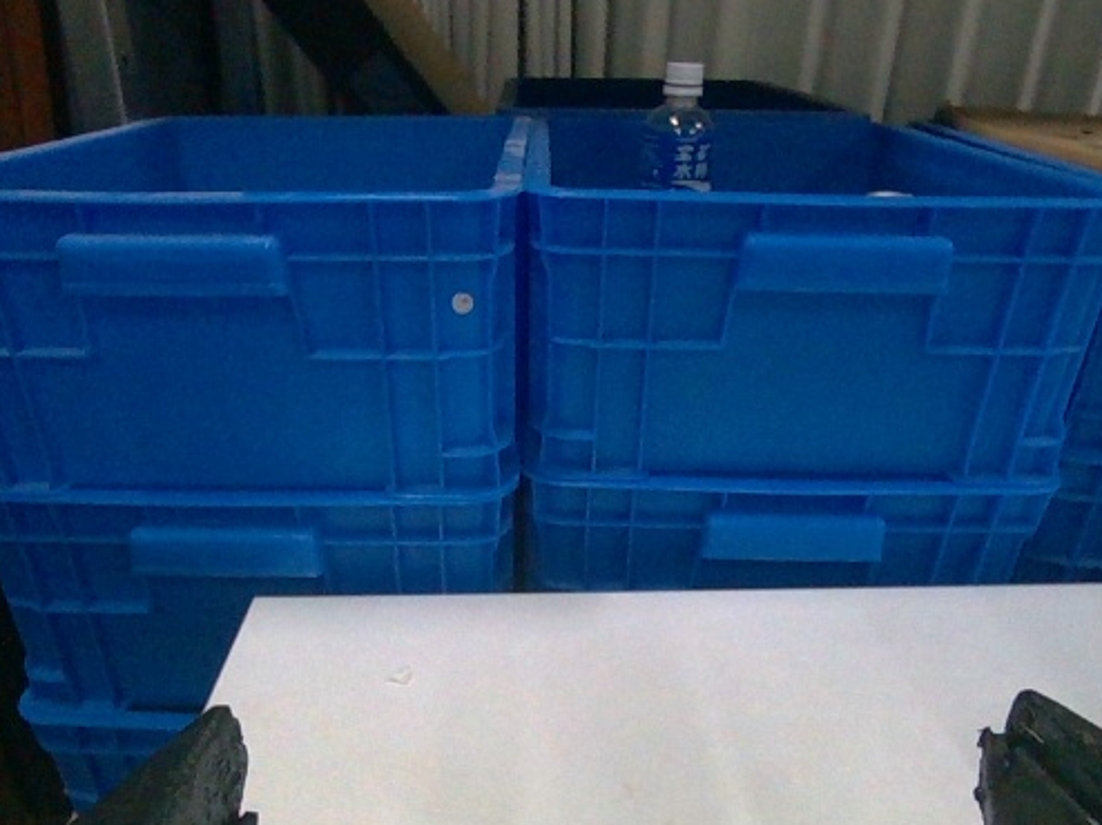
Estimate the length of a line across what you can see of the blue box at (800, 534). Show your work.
Real span ≈ 30.0 cm
Opposite edges: (529, 532), (1029, 537)
Span in the image = √((1029 − 529)² + (537 − 532)²) = 500 px
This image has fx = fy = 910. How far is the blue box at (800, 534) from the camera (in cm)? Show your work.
Depth = focal length × real span ÷ span in the image = 910 × 30.0 ÷ 500 = 54.6 cm
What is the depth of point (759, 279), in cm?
44.3
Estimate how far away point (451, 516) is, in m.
0.50
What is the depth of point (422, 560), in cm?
51.0
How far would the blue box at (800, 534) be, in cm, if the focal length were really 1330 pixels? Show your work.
Depth = focal length × real span ÷ span in the image = 1330 × 30.0 ÷ 500 = 79.8 cm
